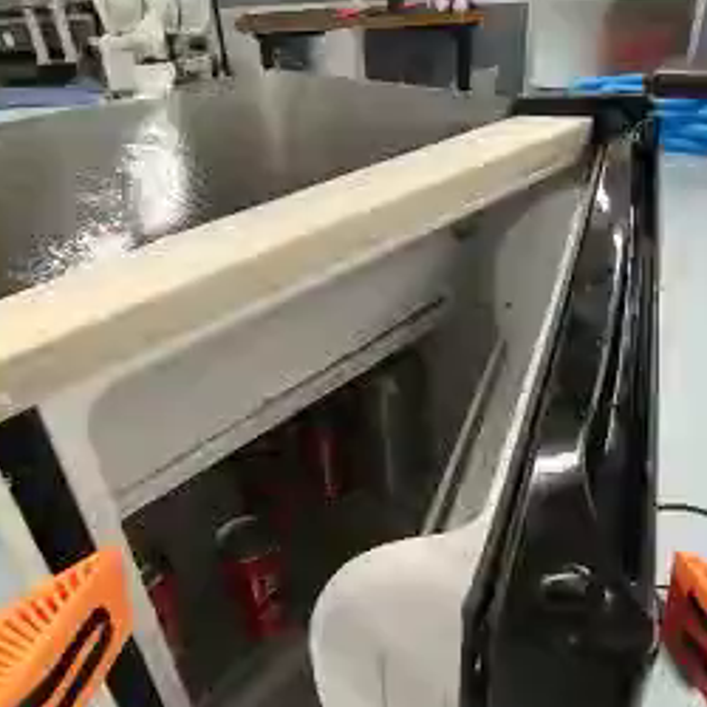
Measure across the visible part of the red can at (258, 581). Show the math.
Actual span ≈ 10.6 cm
Endpoints: (238, 519), (275, 632)
Apparent span = √((275 - 238)² + (632 - 519)²) = 119 px
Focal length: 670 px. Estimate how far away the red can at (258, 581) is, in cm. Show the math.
Distance = focal length × actual span / apparent span = 670 × 10.6 / 119 = 59.7 cm
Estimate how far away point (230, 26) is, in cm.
296.7
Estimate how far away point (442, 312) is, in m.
0.590
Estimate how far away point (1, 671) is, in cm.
12.9
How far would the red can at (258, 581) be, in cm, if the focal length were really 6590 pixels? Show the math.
Distance = focal length × actual span / apparent span = 6590 × 10.6 / 119 = 587.0 cm
